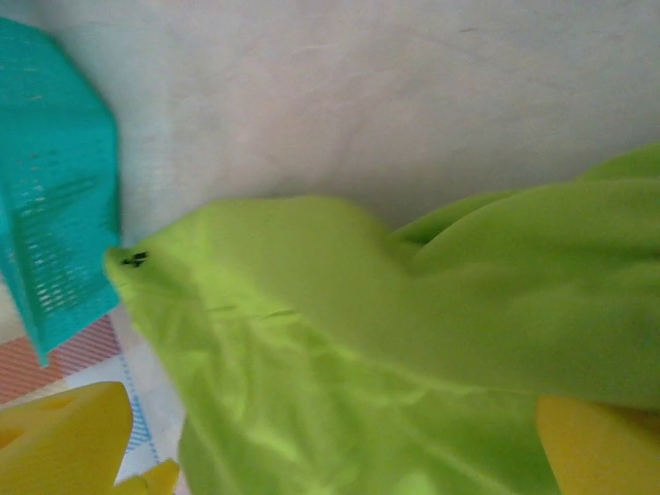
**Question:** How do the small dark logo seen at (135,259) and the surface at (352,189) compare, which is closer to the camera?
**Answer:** the surface at (352,189)

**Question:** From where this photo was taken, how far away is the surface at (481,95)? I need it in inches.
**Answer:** The depth is 5.3 inches.

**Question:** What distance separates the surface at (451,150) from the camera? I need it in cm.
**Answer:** It's about 14.7 centimetres away.

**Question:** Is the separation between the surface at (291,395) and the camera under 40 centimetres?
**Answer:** Yep

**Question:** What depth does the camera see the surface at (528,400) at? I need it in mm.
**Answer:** About 140 millimetres from the camera.

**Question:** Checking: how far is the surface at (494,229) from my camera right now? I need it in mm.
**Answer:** The camera is 127 millimetres from the surface at (494,229).

